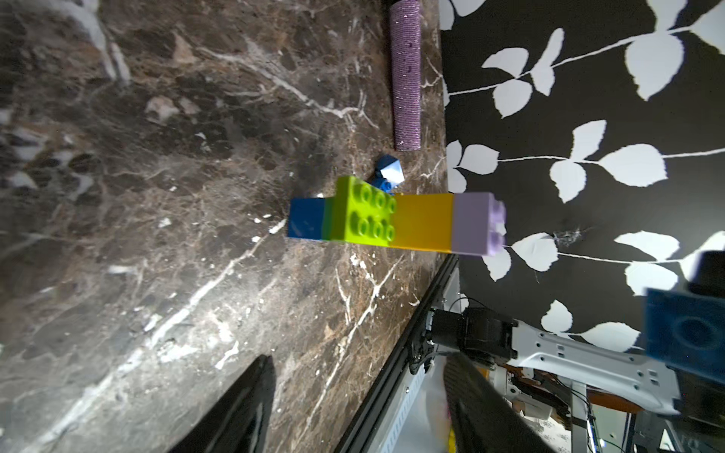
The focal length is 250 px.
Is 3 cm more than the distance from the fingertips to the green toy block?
no

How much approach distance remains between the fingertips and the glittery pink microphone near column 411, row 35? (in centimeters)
35 cm

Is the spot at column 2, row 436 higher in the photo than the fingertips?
no

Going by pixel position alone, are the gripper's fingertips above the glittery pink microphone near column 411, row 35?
no

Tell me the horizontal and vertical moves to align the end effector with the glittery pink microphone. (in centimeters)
right by 8 cm, then up by 14 cm

